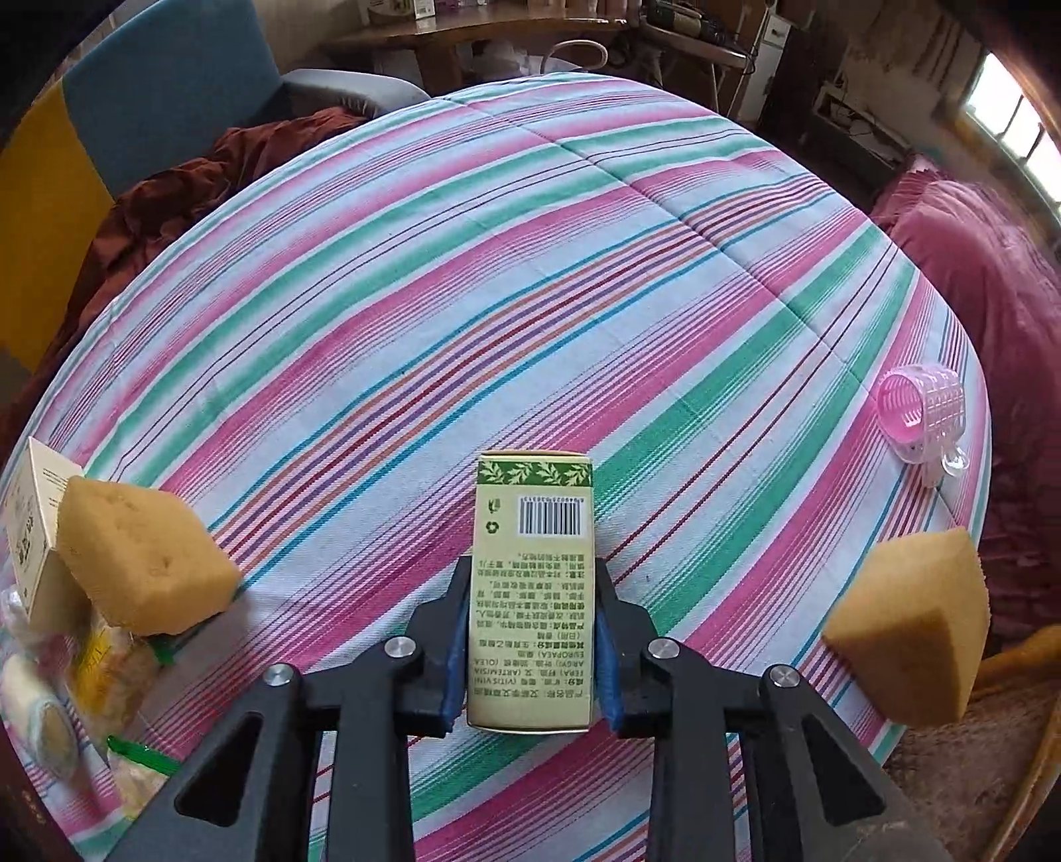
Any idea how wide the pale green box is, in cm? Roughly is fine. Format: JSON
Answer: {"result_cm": 3}
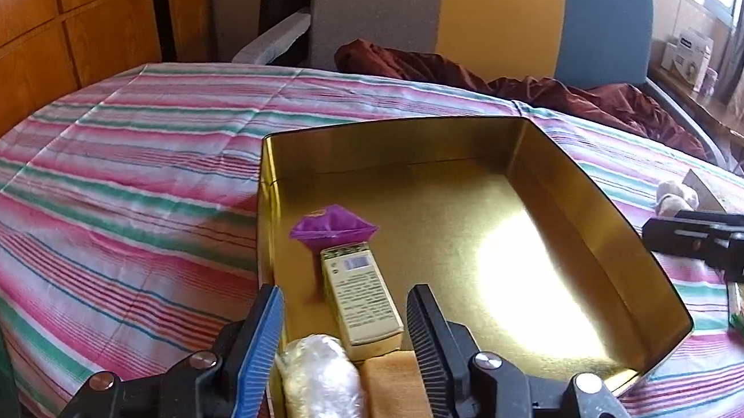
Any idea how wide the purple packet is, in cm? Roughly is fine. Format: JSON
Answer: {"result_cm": 3}
